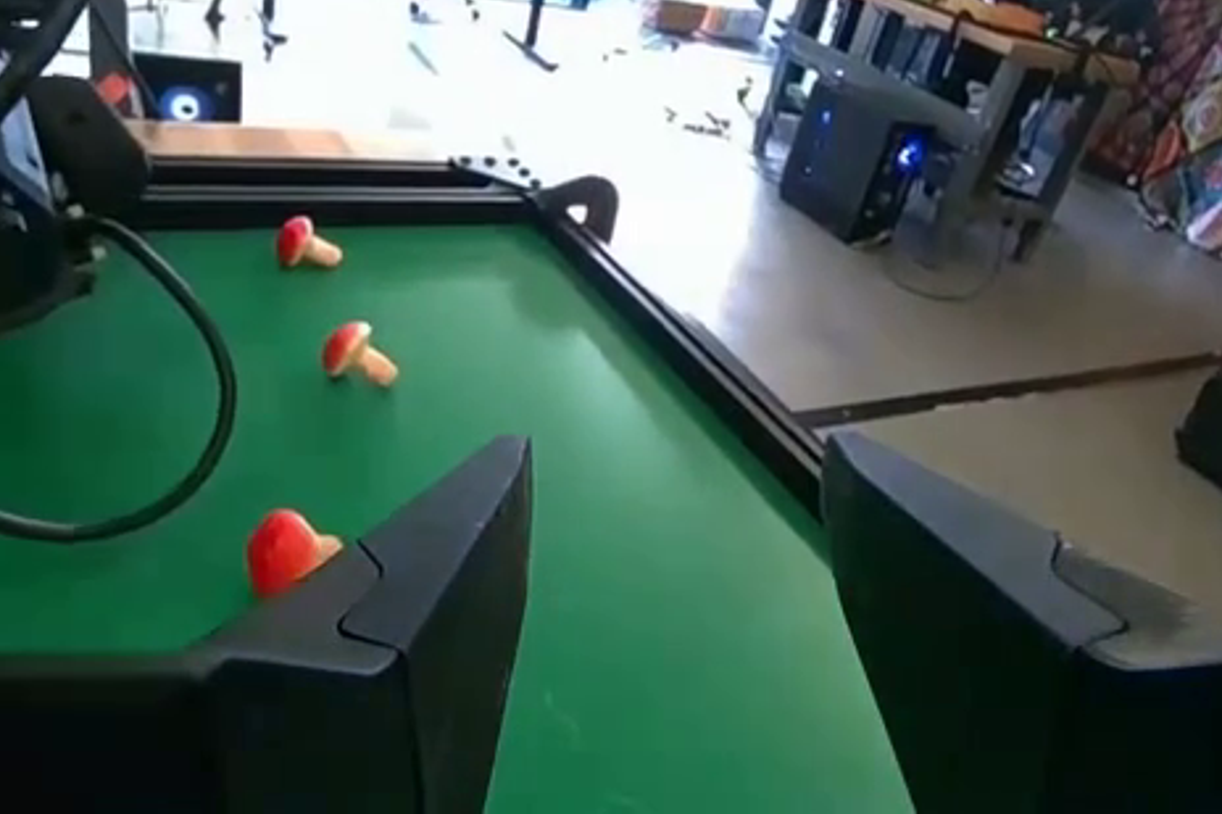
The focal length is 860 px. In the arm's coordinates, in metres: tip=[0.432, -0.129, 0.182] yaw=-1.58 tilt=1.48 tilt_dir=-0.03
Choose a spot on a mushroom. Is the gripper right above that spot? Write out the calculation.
Mushroom: at (348, 351)
Where the gripper would land: below the image
Error right in the image: about -0.107 m
Error up in the image: about 0.270 m
Image right, in the arm's axes = (cos(yaw), sin(yaw)) = (cos(-1.58), sin(-1.58)) = (-0.009, -1.000)
Image up, in the arm's axes = (-sin(yaw), cos(yaw)) = (1.000, -0.009)
Move = error right * image right + error up * image up = -0.107 * (-0.009, -1.000) + 0.270 * (1.000, -0.009) = (0.271, 0.105) m
Goal = tip + move = (0.432, -0.129) + (0.271, 0.105) = (0.703, -0.024) m
Distance to move = sqrt(0.271^2 + 0.105^2) = 0.291 m
Lined up (within 0.02 m)? 0.291 >= 0.02, so no
